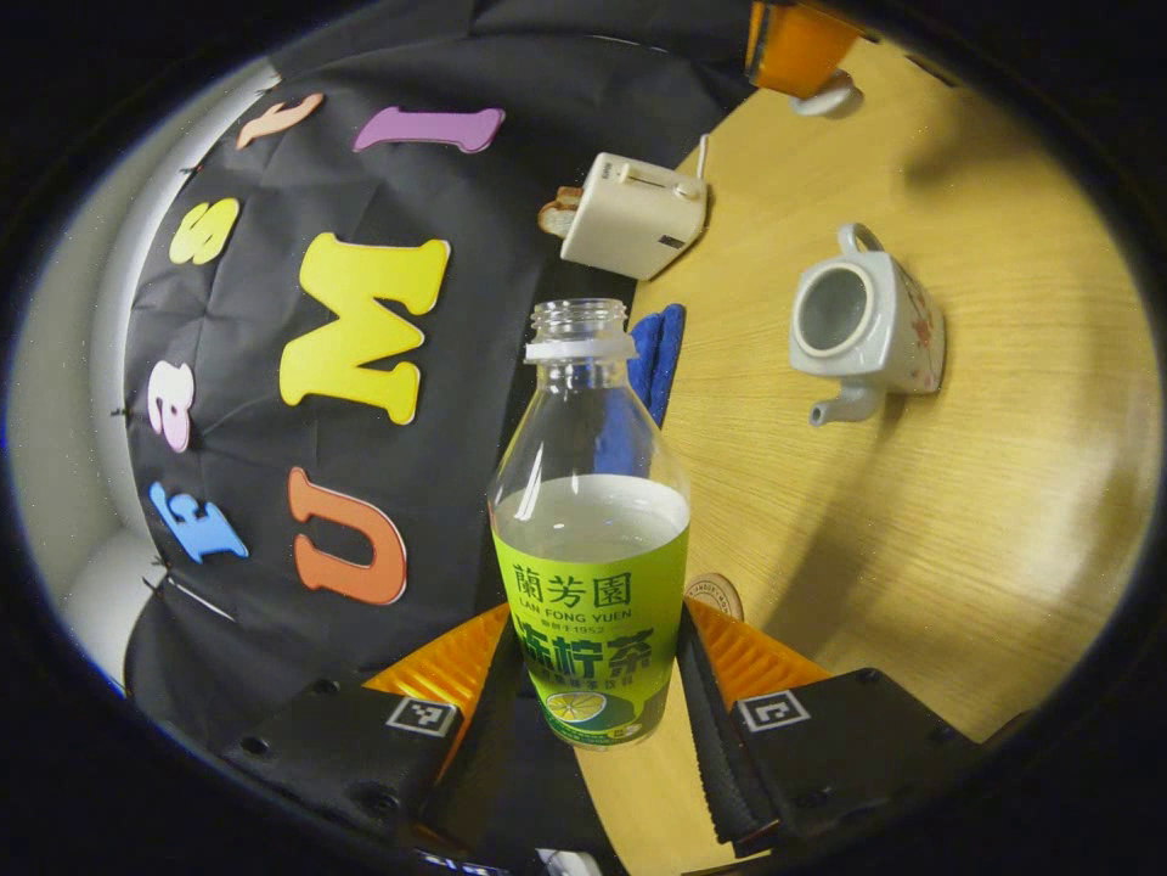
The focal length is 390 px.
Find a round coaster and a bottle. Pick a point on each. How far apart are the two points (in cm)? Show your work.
Round coaster: at (709, 588), depth: about 25.2 cm
Bottle: at (590, 488), depth: about 8.7 cm
Offset across the image: about 13.4 cm
Depth offset = 25.2 - 8.7 = 16.5 cm
Straight-line distance = sqrt(offset across the image^2 + depth offset^2) = sqrt(13.4^2 + 16.5^2) = 21.3 cm
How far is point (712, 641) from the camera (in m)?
0.098
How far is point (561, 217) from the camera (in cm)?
41.9
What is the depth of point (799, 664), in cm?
7.7
